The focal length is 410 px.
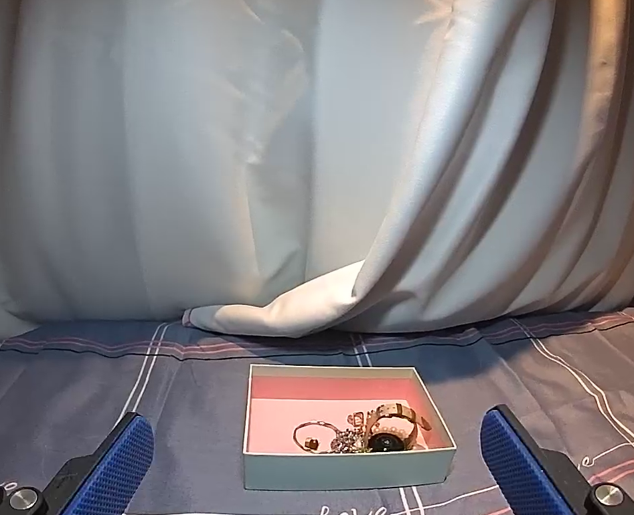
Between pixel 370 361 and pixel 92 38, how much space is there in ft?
1.82

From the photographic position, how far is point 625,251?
2.207 feet

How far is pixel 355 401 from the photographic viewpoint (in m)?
0.48

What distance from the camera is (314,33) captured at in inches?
16.94

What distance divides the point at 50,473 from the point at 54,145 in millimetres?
381

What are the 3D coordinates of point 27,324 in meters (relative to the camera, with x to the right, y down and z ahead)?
(-0.523, 0.108, 0.602)

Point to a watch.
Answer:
(393,424)

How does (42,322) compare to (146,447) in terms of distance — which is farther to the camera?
(42,322)

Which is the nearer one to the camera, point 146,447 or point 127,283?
point 146,447

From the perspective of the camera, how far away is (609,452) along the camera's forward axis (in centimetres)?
34.8

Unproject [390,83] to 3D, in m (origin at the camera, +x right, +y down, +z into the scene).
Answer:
(0.086, -0.207, 0.453)

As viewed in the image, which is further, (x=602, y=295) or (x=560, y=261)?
(x=602, y=295)

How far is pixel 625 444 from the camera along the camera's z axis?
0.35m

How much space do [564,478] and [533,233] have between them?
54.0 centimetres

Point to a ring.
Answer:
[312, 437]

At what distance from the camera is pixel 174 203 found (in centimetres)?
51.4

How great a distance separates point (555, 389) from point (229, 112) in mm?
571

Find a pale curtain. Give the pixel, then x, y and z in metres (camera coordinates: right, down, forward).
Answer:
(284, 112), at (-0.041, -0.184, 0.499)

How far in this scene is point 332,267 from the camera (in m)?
0.57

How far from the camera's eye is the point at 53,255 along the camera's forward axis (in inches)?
20.46
